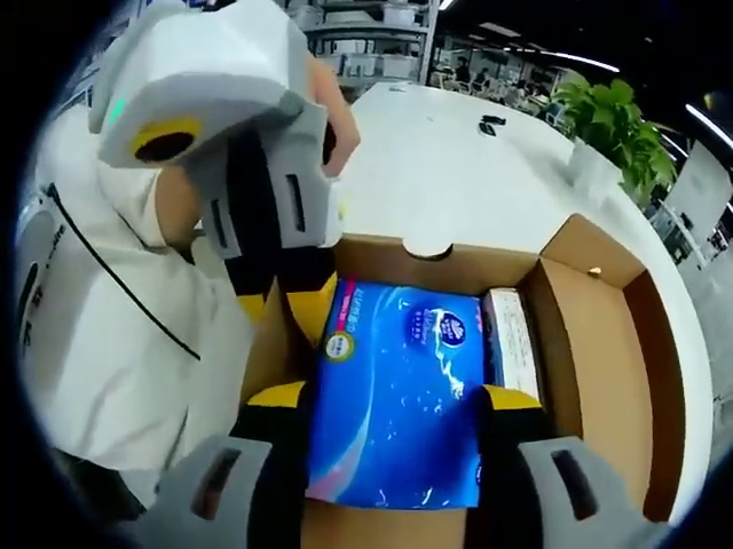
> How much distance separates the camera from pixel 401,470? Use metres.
0.085m
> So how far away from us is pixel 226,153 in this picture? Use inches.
3.4in
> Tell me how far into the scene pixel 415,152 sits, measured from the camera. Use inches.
16.2in
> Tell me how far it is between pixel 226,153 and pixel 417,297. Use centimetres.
13.5cm
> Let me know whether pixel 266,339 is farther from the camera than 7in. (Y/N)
N
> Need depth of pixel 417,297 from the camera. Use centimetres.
14.8cm
